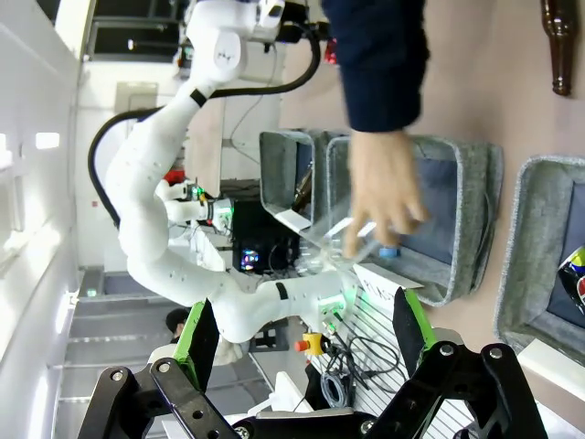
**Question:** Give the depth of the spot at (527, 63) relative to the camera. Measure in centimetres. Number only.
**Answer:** 33.0

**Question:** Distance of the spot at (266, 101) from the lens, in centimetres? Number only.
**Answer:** 224.0

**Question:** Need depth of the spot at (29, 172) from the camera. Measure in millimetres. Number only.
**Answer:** 2855

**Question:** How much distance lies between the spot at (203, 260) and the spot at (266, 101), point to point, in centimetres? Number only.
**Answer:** 122.7

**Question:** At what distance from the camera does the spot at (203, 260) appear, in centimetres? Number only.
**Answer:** 236.9

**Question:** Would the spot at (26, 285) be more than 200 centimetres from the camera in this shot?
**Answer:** Yes

